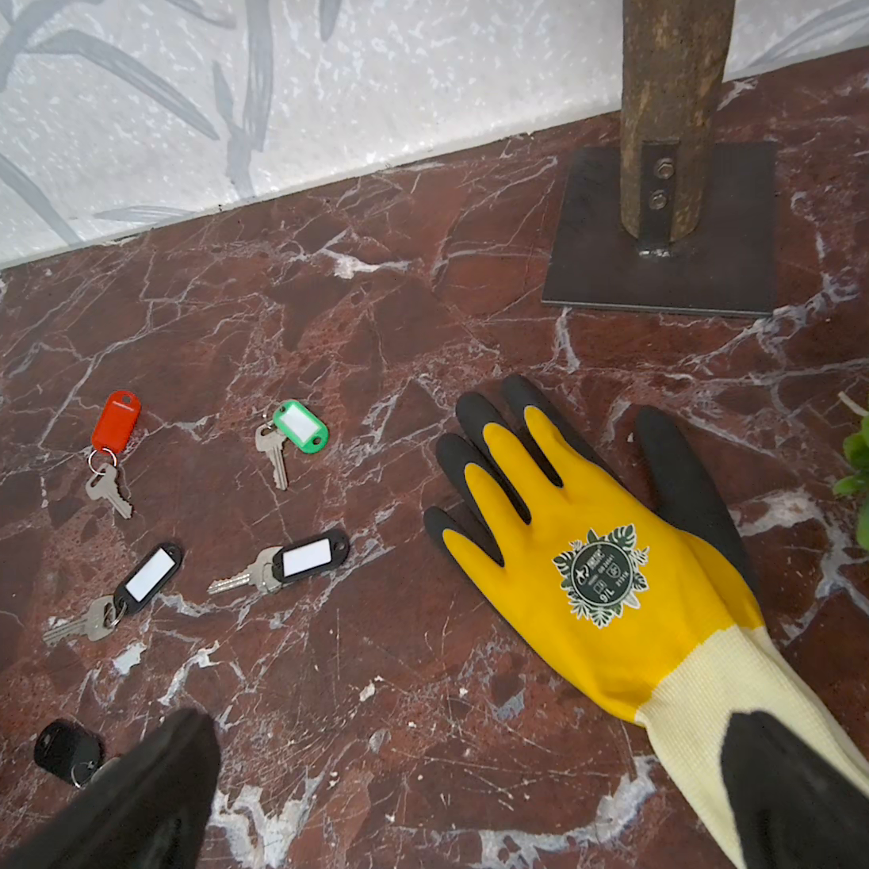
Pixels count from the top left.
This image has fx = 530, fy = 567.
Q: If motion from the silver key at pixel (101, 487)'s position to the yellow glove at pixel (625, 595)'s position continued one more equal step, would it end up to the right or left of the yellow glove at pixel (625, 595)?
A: Right
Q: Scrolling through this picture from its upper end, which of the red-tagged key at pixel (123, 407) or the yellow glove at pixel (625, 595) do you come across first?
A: The red-tagged key
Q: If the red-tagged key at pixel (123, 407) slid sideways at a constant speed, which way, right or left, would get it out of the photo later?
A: Right
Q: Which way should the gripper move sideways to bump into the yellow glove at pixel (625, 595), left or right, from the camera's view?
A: Right
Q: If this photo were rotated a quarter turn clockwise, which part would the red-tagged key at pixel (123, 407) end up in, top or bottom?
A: Top
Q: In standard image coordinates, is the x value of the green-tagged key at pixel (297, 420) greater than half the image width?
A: No
